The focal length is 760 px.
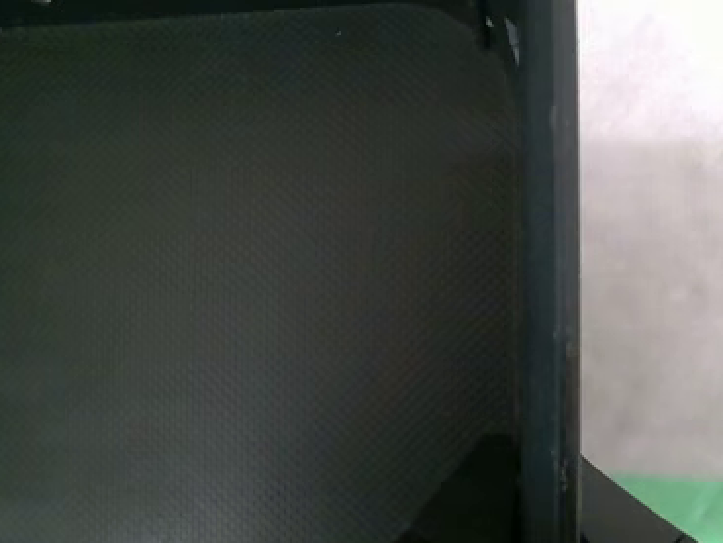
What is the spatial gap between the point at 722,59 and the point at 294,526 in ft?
0.403

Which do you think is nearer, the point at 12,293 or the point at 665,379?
the point at 665,379

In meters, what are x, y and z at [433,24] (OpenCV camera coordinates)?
(0.013, -0.044, 0.138)

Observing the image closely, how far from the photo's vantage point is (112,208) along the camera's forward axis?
15.7 cm

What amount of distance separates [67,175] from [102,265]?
0.020 m

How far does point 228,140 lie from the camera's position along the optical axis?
0.150 m

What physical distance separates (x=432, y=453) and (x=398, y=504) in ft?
0.036

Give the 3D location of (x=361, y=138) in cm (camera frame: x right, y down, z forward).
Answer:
(0.0, -2.4, 14.2)

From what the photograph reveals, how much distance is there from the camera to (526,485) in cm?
6.9

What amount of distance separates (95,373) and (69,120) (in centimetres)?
5.1

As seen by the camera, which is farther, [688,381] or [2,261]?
[2,261]

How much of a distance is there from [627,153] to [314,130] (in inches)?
2.40

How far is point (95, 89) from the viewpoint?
159 millimetres

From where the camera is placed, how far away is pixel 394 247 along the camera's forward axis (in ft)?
0.455

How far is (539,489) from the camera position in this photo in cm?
6.7

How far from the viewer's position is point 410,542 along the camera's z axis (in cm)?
7.0

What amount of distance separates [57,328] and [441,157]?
0.084m

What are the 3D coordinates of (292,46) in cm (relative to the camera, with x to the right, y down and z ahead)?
(-1.2, -4.2, 14.7)

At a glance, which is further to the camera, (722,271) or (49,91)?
(49,91)

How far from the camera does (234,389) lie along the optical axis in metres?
0.145

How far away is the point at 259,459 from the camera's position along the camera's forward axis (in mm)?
142
